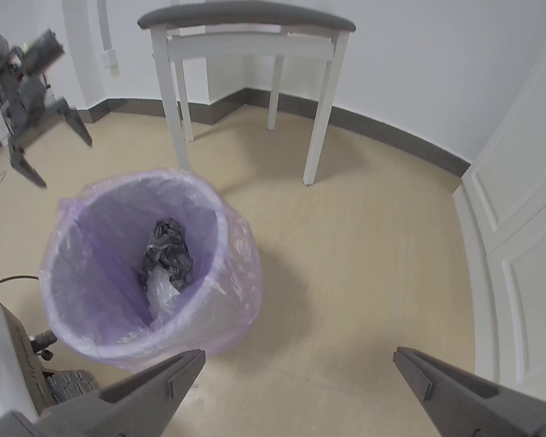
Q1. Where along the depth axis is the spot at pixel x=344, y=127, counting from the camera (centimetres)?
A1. 92 cm

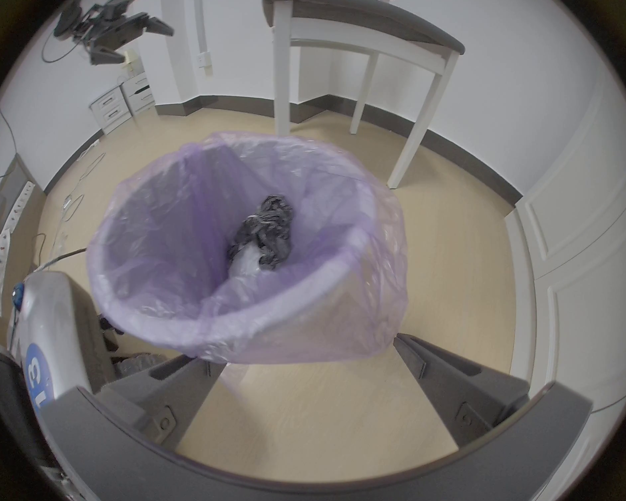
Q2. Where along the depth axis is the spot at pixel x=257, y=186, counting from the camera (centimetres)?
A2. 22 cm

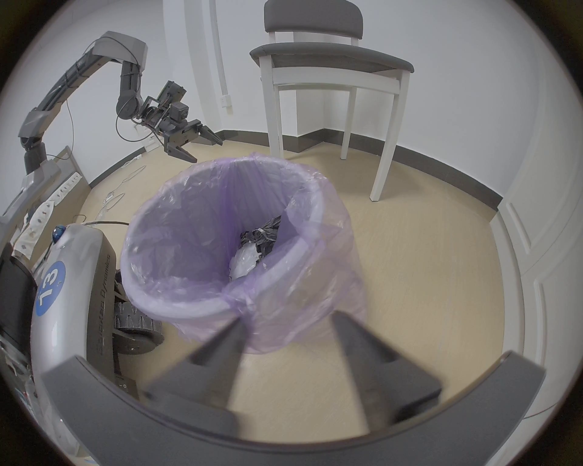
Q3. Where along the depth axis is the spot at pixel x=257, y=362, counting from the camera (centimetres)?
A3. 23 cm

